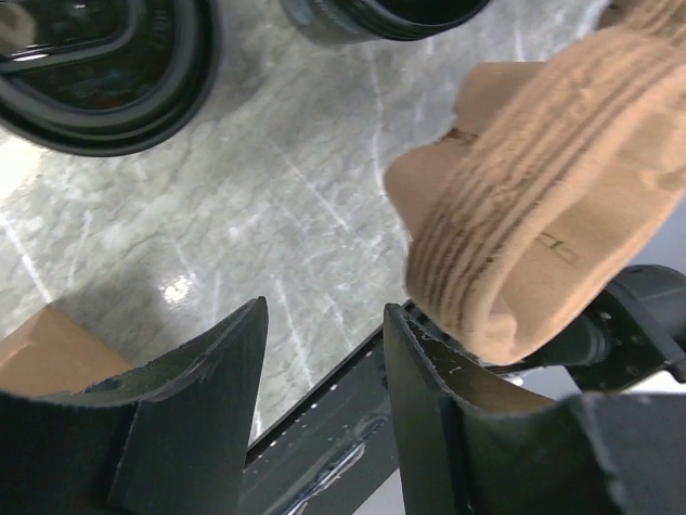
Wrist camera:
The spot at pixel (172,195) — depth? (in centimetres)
Estimated at 24.9 centimetres.
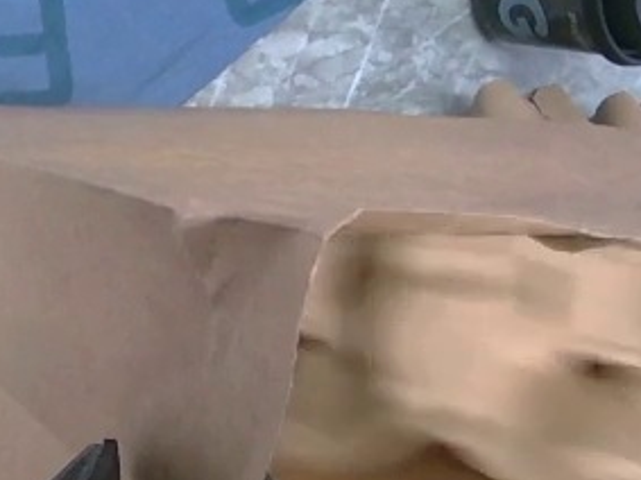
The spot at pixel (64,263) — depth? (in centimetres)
Estimated at 15.0 centimetres.
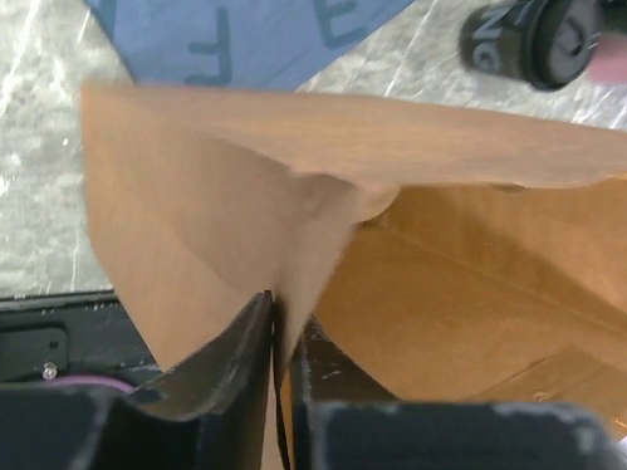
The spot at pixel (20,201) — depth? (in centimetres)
Estimated at 34.2 centimetres.
